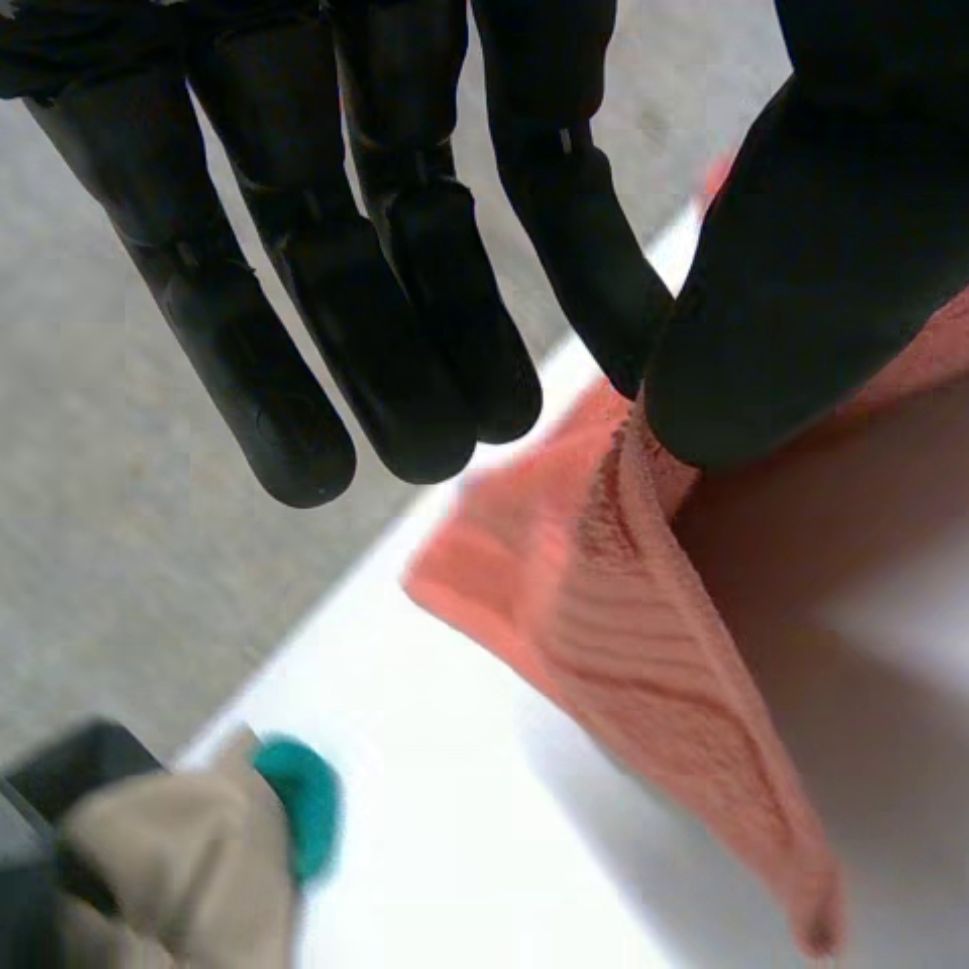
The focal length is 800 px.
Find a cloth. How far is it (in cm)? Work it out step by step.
Pixel: (186, 848)
Edge pixels: (75, 851), (289, 851)
Size in the image = 289 - 75 = 214 px
True size ≈ 7.9 cm
Distance from the camera = focal length × true size / size in the image = 800 × 7.9 / 214 = 29.5 cm
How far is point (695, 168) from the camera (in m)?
0.68
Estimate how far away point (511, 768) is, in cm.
27.5
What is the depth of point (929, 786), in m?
0.16
